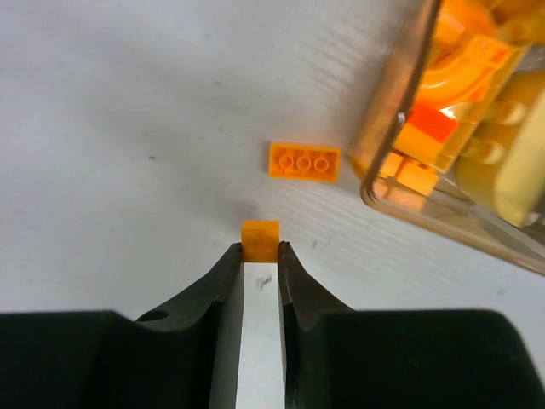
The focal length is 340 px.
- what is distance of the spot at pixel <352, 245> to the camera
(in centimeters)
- 17.4 cm.
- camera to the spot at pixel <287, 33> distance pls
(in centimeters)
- 14.5 cm.
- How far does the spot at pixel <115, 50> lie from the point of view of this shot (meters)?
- 0.150 m.
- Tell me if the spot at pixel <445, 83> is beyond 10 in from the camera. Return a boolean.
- False
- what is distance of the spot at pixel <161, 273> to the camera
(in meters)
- 0.183 m.
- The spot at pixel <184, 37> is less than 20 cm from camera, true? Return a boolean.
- True
